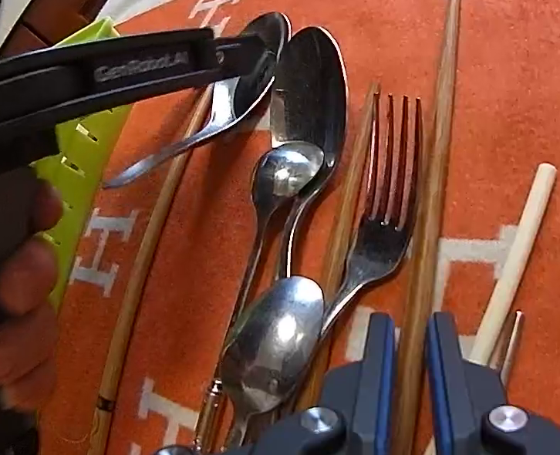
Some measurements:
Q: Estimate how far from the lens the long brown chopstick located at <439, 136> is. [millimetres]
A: 145 millimetres
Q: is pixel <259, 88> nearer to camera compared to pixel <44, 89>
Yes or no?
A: no
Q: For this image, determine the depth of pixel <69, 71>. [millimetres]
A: 108 millimetres
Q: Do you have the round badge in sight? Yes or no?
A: no
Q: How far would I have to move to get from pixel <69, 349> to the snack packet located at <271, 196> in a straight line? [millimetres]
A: No snack packet in view, so I can't say.
